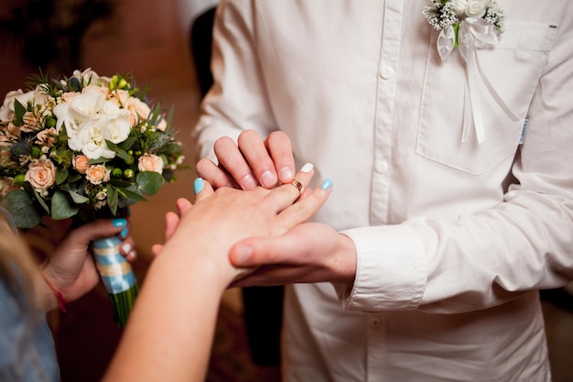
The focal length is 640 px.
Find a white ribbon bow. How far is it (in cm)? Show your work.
Position in the image: (474, 70)
Endpoints: (466, 17), (483, 140)
Size in the image = √((483 − 466)² + (140 − 17)²) = 124 px
Actual size ≈ 11.9 cm
Distance = focal length × actual size ÷ size in the image = 640 × 11.9 ÷ 124 = 61.4 cm
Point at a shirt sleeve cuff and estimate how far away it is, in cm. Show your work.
Position in the image: (385, 270)
Endpoints: (368, 311), (402, 225)
Size in the image = √((402 − 368)² + (311 − 225)²) = 92 px
Actual size ≈ 8.6 cm
Distance = focal length × actual size ÷ size in the image = 640 × 8.6 ÷ 92 = 59.8 cm
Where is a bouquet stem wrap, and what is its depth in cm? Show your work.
Position in the image: (116, 278)
Endpoints: (104, 237), (124, 326)
Size in the image = √((124 − 104)² + (326 − 237)²) = 91 px
Actual size ≈ 10.5 cm
Distance = focal length × actual size ÷ size in the image = 640 × 10.5 ÷ 91 = 73.8 cm
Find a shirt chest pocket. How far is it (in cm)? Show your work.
Position in the image: (452, 98)
Endpoints: (434, 160), (544, 25)
Size in the image = √((544 − 434)² + (160 − 25)²) = 174 px
Actual size ≈ 17.3 cm
Distance = focal length × actual size ÷ size in the image = 640 × 17.3 ÷ 174 = 63.6 cm
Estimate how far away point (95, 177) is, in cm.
63.4
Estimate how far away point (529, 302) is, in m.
0.712
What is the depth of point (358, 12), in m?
0.657
